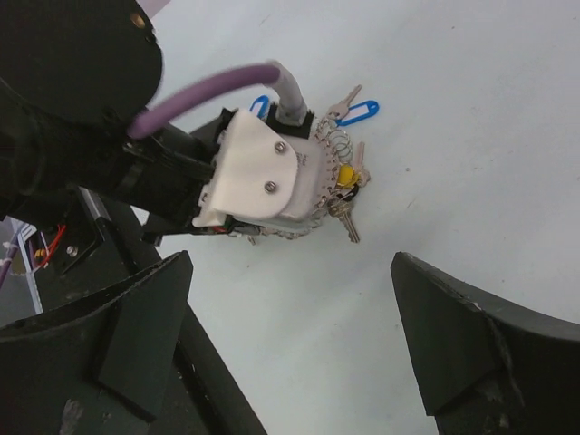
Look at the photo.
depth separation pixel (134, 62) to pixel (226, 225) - 2.8 inches
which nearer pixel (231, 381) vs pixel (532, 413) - pixel (532, 413)
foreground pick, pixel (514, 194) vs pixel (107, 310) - pixel (107, 310)
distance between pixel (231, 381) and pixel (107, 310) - 10.2 inches
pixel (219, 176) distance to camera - 6.3 inches
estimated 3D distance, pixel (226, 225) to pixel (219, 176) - 1.8 inches
